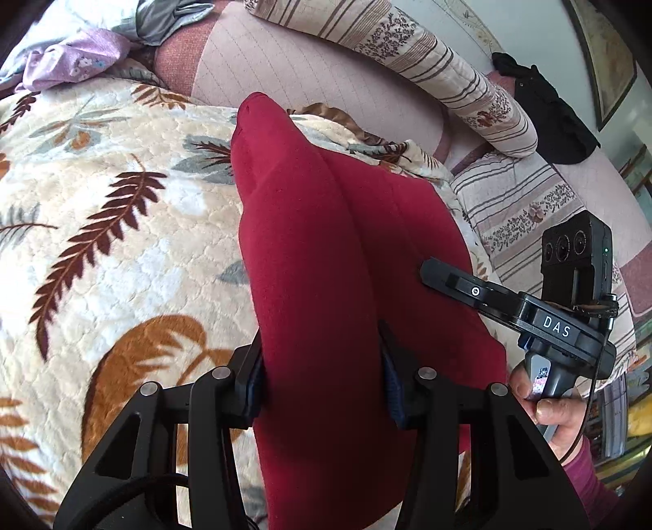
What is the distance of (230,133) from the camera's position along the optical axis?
0.314 m

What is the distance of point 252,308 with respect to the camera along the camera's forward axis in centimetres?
20.7

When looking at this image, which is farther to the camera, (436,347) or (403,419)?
(436,347)

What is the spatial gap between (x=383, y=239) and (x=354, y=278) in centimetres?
5.6

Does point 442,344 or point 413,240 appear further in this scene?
point 413,240

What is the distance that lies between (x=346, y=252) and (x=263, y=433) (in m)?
0.084

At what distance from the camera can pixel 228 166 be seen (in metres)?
0.278

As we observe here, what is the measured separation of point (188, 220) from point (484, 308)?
25.5cm

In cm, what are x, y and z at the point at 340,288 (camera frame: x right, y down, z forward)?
(0.7, 0.8, 9.9)

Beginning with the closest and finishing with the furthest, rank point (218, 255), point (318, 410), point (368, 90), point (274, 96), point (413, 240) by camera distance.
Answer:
1. point (318, 410)
2. point (413, 240)
3. point (218, 255)
4. point (274, 96)
5. point (368, 90)

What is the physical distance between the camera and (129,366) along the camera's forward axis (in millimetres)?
130

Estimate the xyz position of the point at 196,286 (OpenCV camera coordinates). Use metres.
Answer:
(-0.106, 0.017, 0.191)

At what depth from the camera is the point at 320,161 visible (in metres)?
0.128

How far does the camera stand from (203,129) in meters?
0.292

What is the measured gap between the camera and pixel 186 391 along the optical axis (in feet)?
0.229

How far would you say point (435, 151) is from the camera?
61.0 centimetres

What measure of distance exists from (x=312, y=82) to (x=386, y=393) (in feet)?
1.672
